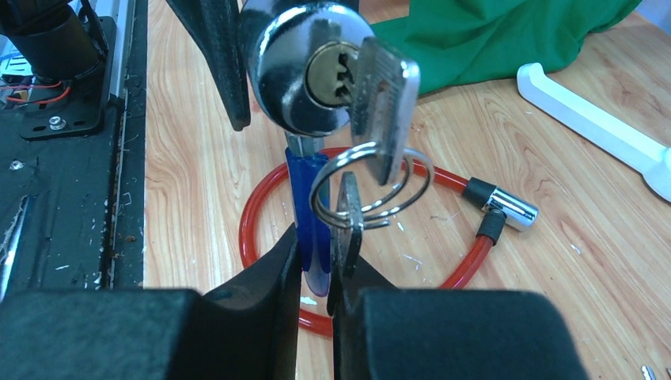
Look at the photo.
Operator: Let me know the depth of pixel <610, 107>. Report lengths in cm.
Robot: Around 39 cm.
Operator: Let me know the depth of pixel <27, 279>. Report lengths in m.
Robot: Close to 0.25 m.
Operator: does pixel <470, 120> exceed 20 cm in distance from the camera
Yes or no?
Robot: yes
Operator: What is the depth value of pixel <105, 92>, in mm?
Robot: Roughly 361 mm.
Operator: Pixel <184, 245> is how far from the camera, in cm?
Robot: Roughly 28 cm.
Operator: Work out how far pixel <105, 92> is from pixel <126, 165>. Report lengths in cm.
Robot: 9 cm
